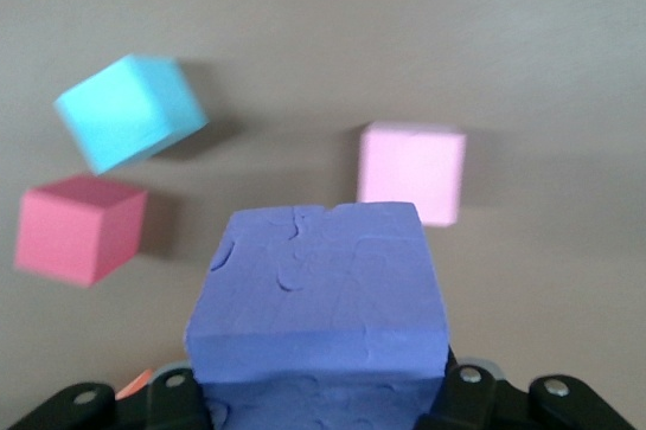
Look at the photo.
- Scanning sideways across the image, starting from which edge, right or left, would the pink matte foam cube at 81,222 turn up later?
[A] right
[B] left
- A
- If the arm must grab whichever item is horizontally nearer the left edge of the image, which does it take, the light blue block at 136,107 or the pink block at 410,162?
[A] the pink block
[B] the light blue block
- B
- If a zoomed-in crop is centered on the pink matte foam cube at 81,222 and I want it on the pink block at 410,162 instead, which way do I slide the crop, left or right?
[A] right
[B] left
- A
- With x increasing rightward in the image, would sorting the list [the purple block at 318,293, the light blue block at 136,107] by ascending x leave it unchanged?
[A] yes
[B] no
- B
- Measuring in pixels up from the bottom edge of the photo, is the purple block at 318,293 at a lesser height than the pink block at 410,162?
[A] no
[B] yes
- B
